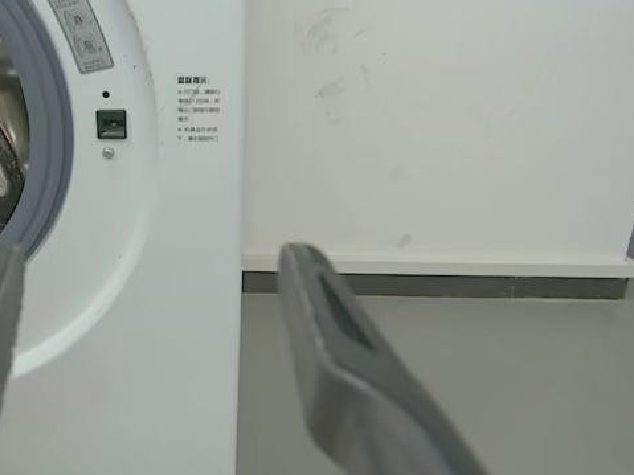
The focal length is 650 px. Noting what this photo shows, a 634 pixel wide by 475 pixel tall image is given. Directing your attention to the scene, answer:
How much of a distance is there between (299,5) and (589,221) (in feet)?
1.985

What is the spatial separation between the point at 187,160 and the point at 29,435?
0.309 metres

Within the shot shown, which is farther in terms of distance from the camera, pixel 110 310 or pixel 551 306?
pixel 551 306

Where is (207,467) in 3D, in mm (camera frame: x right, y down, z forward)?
(-100, 211, 598)

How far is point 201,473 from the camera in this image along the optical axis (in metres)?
0.601

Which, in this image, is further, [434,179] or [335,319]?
[434,179]

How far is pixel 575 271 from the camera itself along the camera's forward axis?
125.6 cm

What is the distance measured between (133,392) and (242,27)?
318 mm

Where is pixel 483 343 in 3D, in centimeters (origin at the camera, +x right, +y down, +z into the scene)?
(25.2, 16.7, 114.1)

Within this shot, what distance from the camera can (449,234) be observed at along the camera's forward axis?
120.2 cm

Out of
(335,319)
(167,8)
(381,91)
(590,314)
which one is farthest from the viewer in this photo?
(590,314)

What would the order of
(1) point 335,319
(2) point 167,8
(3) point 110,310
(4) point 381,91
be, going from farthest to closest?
1. (4) point 381,91
2. (3) point 110,310
3. (2) point 167,8
4. (1) point 335,319

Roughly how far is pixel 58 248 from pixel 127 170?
93 millimetres

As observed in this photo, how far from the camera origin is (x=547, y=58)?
109.4 cm

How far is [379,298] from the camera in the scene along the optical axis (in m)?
1.228

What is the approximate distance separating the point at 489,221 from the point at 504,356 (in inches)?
8.94

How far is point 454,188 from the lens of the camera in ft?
3.824

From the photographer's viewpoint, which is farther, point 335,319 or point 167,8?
point 167,8

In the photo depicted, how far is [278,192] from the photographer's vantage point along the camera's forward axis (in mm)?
1128

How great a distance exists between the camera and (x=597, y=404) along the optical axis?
3.369 feet

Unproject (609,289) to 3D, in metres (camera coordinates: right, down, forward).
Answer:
(0.487, 0.088, 1.292)

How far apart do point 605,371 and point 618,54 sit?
1.543ft

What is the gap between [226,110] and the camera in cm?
45.5
